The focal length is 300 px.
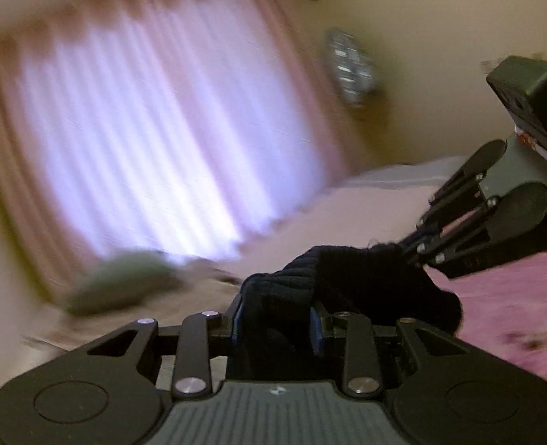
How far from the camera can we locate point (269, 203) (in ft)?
6.726

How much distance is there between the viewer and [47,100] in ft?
4.395

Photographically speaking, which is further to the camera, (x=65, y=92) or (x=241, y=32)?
(x=241, y=32)

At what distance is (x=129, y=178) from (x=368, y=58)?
1.930 meters

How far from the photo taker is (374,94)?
2119 millimetres

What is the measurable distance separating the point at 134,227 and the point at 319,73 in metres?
1.841

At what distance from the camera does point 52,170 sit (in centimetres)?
142.3

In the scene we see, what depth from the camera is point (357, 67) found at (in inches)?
77.66

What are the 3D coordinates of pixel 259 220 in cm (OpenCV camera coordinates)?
(-9.6, -1.3, 202.4)

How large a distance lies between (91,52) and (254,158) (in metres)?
1.392

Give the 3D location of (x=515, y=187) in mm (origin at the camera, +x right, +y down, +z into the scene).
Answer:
(201, -31, 182)

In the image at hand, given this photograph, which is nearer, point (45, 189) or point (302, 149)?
point (45, 189)

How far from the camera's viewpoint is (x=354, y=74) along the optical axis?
6.628 feet

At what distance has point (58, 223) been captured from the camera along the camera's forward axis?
147.4 centimetres

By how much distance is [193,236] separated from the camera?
1.840 m

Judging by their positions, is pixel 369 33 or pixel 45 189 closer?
pixel 45 189

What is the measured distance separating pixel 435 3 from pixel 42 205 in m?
2.804

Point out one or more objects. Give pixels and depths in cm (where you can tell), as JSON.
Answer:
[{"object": "pink cover", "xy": [521, 305], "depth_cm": 46.8}, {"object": "dark navy ribbed knit garment", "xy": [347, 281]}]
